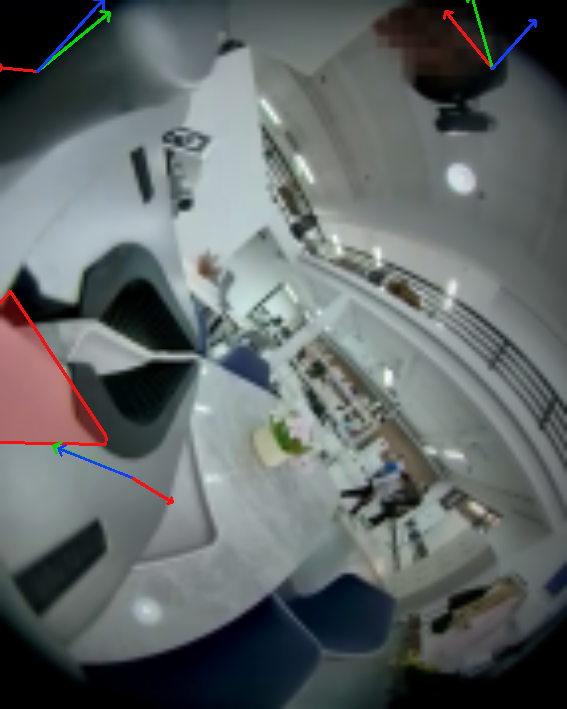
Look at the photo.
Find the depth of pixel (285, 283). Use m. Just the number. 5.27
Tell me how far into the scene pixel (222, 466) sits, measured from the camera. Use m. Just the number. 0.34
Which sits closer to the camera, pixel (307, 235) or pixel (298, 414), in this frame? pixel (298, 414)
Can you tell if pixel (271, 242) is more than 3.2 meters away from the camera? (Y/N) Y
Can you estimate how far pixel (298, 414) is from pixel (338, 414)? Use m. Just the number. 2.44
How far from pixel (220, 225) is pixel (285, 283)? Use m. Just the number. 3.33
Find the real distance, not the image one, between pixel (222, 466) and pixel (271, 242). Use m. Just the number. 5.41
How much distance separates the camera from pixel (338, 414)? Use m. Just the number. 2.62
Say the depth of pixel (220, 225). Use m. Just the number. 2.13
